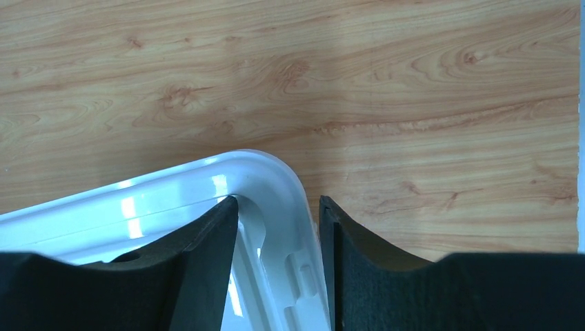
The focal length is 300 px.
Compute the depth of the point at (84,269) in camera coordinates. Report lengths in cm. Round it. about 4 cm
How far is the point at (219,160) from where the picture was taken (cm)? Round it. about 15 cm
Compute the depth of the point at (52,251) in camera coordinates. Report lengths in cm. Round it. about 16 cm
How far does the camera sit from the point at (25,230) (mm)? about 160 mm
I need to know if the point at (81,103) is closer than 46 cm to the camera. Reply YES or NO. YES
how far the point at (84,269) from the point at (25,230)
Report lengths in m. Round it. about 0.17 m
